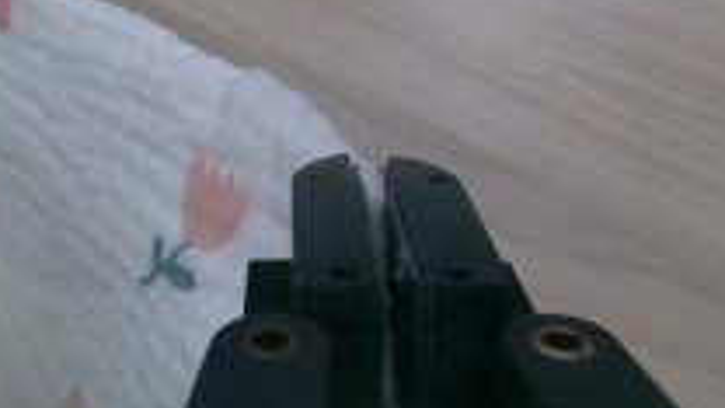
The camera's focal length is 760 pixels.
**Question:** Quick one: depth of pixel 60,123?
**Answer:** approx. 7.5 in

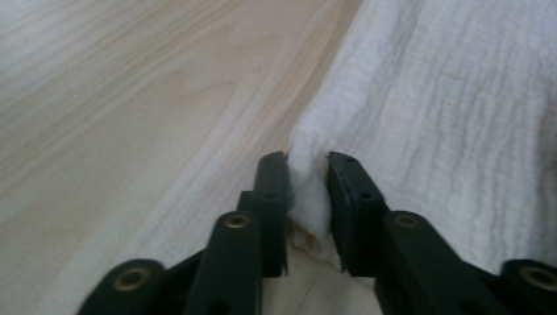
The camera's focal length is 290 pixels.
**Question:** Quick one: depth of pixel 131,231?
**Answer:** approx. 3.8 in

